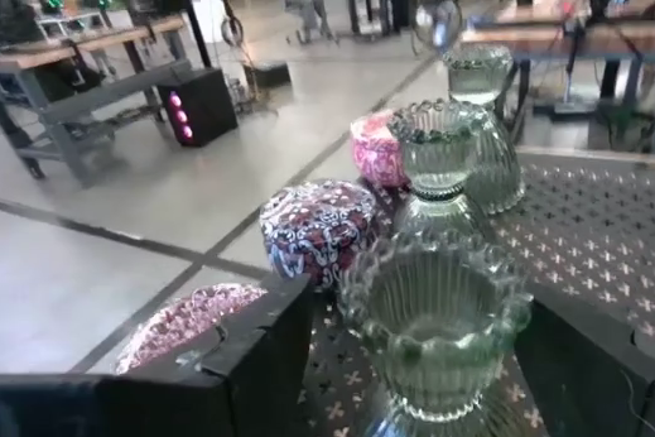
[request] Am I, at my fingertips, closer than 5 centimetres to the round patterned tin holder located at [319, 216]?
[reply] nope
